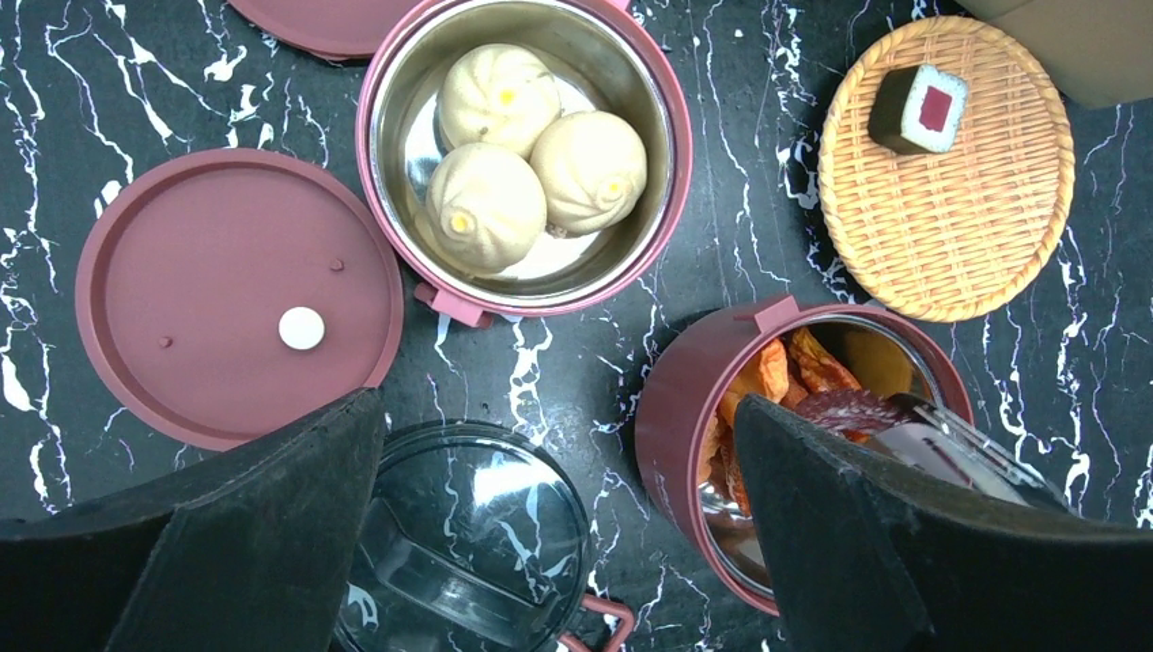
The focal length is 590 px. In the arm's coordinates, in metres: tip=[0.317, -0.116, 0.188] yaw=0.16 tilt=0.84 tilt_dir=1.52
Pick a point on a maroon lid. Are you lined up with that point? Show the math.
Maroon lid: pixel (337, 27)
Going straight down, the gripper lands at: (487, 346)
Offset right in the picture ≈ -0.074 m
Offset up in the picture ≈ 0.157 m
Picture right, in the arm's axes = (cos(yaw), sin(yaw)) = (cos(0.16), sin(0.16)) = (0.987, 0.159)
Picture up, in the arm's axes = (-sin(yaw), cos(yaw)) = (-0.159, 0.987)
Move = offset right × picture right + offset up × picture up = -0.074 × (0.987, 0.159) + 0.157 × (-0.159, 0.987) = (-0.098, 0.143) m
Target = tip + move = (0.317, -0.116) + (-0.098, 0.143) = (0.219, 0.027) m
Length of the move = √((-0.098)² + 0.143²) = 0.173 m
Lined up (within 0.02 m)? 0.173 ≥ 0.02, so no
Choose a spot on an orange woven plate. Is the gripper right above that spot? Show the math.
Orange woven plate: pixel (947, 220)
Going straight down, the gripper lands at: (487, 346)
Offset right in the picture ≈ 0.283 m
Offset up in the picture ≈ 0.075 m
Picture right, in the arm's axes = (cos(yaw), sin(yaw)) = (cos(0.16), sin(0.16)) = (0.987, 0.159)
Picture up, in the arm's axes = (-sin(yaw), cos(yaw)) = (-0.159, 0.987)
Move = offset right × picture right + offset up × picture up = 0.283 × (0.987, 0.159) + 0.075 × (-0.159, 0.987) = (0.267, 0.119) m
Target = tip + move = (0.317, -0.116) + (0.267, 0.119) = (0.584, 0.003) m
Length of the move = √(0.267² + 0.119²) = 0.292 m
Lined up (within 0.02 m)? 0.292 ≥ 0.02, so no
